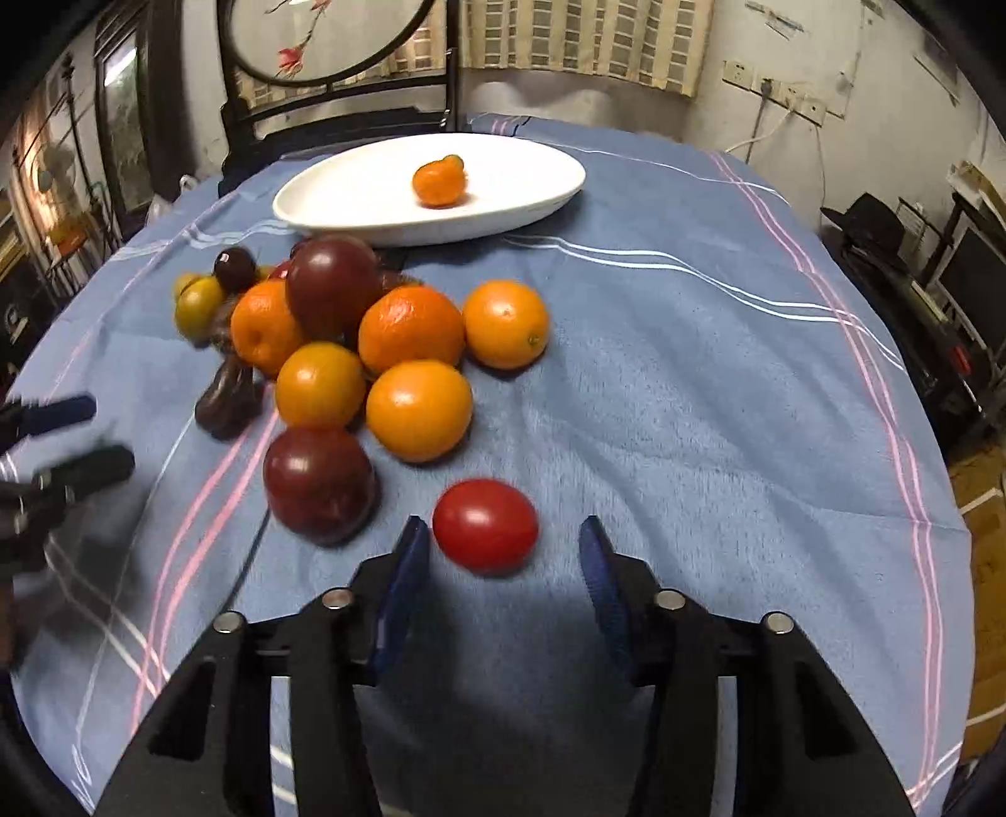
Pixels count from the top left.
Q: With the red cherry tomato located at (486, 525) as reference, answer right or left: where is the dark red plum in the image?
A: left
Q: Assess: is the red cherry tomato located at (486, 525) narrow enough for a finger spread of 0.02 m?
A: no
